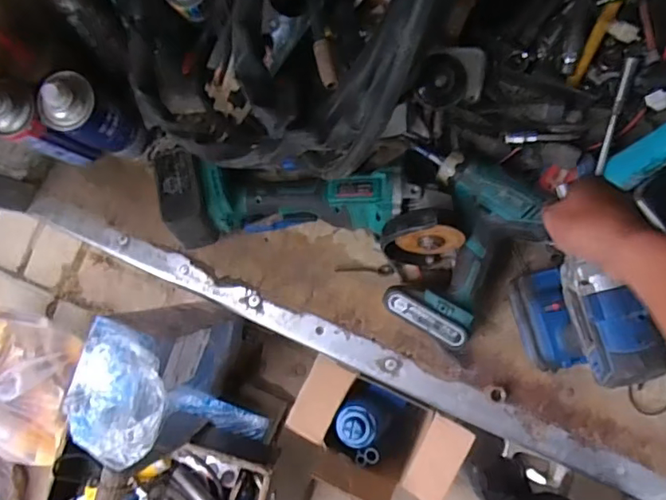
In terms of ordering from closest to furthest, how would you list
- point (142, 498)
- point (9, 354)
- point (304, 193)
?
point (304, 193) → point (142, 498) → point (9, 354)

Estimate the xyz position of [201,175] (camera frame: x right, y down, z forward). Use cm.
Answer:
(-15.5, -8.8, 63.8)

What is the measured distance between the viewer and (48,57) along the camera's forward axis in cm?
59.2

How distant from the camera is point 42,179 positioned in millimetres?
745

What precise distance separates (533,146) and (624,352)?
0.287 meters

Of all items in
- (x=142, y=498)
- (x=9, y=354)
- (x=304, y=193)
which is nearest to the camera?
(x=304, y=193)

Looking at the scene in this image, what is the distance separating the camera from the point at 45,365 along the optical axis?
3.006 feet

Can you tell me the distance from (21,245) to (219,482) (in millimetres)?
604

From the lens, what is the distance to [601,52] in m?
0.632

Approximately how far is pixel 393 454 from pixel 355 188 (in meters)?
0.437

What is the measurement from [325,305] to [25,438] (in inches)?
24.86

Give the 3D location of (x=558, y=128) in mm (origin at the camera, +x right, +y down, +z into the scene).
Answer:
(268, -144, 640)

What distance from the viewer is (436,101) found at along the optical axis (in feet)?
2.068

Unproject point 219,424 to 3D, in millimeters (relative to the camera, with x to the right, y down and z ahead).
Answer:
(-197, 304, 936)

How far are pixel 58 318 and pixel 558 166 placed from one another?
2.975 ft

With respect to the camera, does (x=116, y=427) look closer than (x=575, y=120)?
Yes

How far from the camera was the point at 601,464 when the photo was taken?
64.9 cm

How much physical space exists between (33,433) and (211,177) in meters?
0.634

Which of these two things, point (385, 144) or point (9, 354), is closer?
point (385, 144)

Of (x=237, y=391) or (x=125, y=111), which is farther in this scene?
(x=237, y=391)

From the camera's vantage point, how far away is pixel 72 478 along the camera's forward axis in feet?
2.823

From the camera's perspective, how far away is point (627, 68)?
0.577 meters

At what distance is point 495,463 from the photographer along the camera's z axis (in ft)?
2.879
